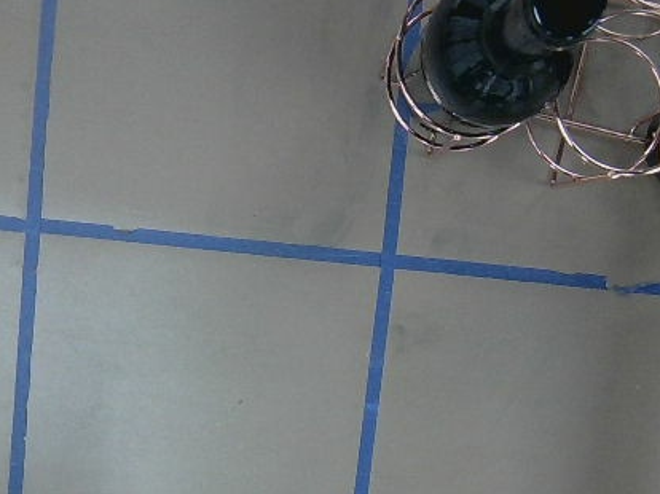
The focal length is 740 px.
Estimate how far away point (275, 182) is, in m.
0.50
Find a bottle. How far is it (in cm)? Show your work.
Location: (495, 59)
Endpoints: (440, 0), (572, 69)
Apparent size = √((572 − 440)² + (69 − 0)²) = 149 px
Real size ≈ 6.8 cm
Depth = focal length × real size ÷ apparent size = 740 × 6.8 ÷ 149 = 33.8 cm
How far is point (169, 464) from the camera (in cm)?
52.3
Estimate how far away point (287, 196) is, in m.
0.50
